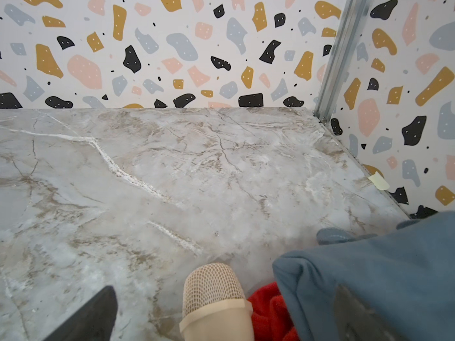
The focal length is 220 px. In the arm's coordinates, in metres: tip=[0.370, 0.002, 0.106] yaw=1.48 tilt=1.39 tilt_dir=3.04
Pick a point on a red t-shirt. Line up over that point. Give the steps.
Red t-shirt: at (272, 315)
Spot straight below the gripper: (219, 340)
Offset right in the image ≈ 0.038 m
Offset up in the image ≈ 0.017 m
Image right, in the arm's axes = (cos(yaw), sin(yaw)) = (cos(1.48), sin(1.48)) = (0.091, 0.996)
Image up, in the arm's axes = (-sin(yaw), cos(yaw)) = (-0.996, 0.091)
Move = offset right × image right + offset up × image up = 0.038 × (0.091, 0.996) + 0.017 × (-0.996, 0.091) = (-0.013, 0.039) m
Goal = tip + move = (0.370, 0.002) + (-0.013, 0.039) = (0.357, 0.041) m
Length of the move = √((-0.013)² + 0.039²) = 0.041 m
Already lined up (within 0.02 m)? 0.041 ≥ 0.02, so no
